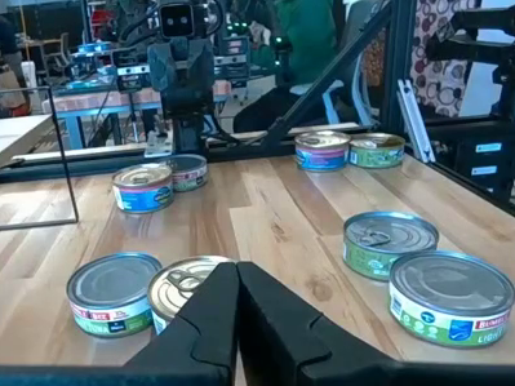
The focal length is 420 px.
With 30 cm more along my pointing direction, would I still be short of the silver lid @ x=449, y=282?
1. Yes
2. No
2
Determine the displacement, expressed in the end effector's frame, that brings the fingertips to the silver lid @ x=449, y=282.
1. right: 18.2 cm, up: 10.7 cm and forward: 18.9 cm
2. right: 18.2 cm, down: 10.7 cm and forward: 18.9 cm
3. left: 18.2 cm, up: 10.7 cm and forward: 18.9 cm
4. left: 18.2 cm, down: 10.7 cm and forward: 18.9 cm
2
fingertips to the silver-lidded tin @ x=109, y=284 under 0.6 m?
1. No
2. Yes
2
